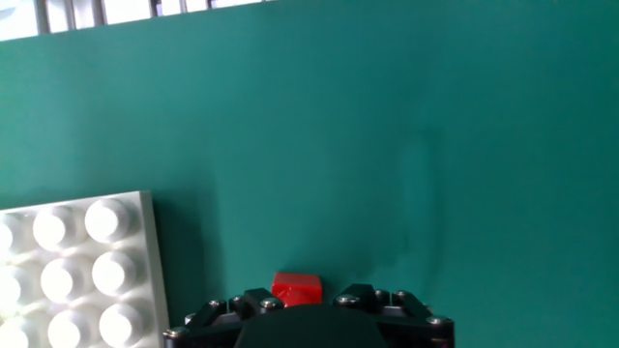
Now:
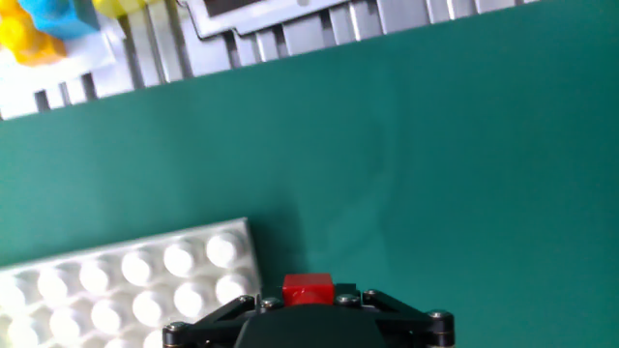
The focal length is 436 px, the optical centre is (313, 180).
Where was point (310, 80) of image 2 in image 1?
[241, 38]
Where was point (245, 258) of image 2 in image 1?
[136, 236]
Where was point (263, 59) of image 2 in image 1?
[189, 10]
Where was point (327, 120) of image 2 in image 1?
[256, 85]
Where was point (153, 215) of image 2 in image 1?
[38, 178]
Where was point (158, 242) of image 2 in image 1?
[31, 208]
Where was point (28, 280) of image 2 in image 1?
out of view
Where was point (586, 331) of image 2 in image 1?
out of view
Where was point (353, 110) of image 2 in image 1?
[287, 77]
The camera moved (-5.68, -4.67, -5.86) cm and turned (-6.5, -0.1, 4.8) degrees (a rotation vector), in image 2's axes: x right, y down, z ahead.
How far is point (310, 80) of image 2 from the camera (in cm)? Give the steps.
Match in image 1: (241, 38)
Lens distortion: small
With the camera's turn undone = (241, 38) rotated by (6.5, 0.1, -4.8) degrees = (224, -12)
Parallax in y = -12 - 80 = -92 px
Pixels from centre = -12 - 180 = -192 px
Depth = (focal length × move down - pixels from centre × move ahead) / parallax = (436 × (-4.67) - (-192) × (-5.86)) / (-92) = (-2036.12 - 1125.12) / (-92) = -3161.24 / (-92) = 34.4 cm
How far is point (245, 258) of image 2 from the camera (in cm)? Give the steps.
Match in image 1: (136, 236)
Lens distortion: small
With the camera's turn undone = (136, 236) rotated by (6.5, 0.1, -4.8) degrees = (142, 201)
Parallax in x = 142 - 245 = -103 px
Pixels from centre = 142 - 313 = -171 px
Depth = (focal length × move right - pixels from centre × move ahead) / parallax = (436 × (-5.68) - (-171) × (-5.86)) / (-103) = (-2476.48 - 1002.06) / (-103) = -3478.54 / (-103) = 33.8 cm
